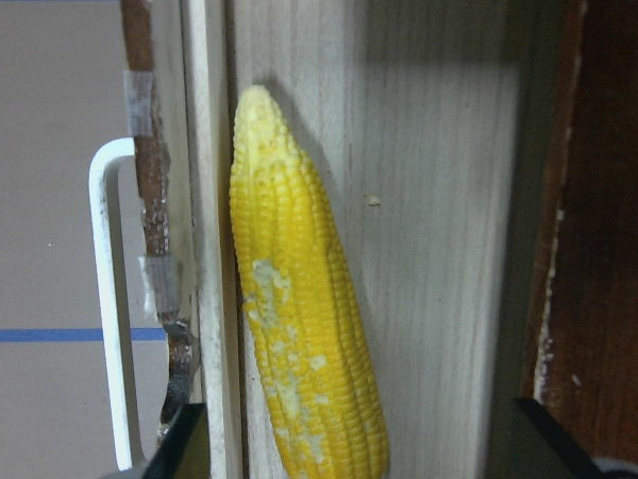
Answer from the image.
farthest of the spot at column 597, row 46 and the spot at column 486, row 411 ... The spot at column 486, row 411.
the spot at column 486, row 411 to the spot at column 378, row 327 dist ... 7.2 centimetres.
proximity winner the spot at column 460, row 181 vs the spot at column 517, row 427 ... The spot at column 517, row 427.
